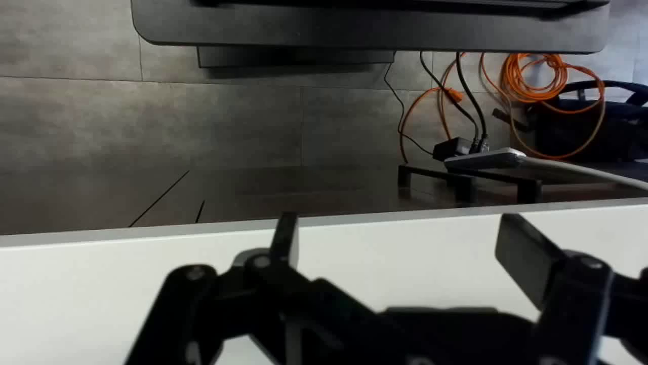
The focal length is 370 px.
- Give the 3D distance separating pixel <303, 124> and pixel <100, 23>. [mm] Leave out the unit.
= 656
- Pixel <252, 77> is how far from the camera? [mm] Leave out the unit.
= 1189
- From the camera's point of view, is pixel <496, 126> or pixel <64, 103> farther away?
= pixel <496, 126>
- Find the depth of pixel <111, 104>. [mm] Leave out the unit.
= 1104
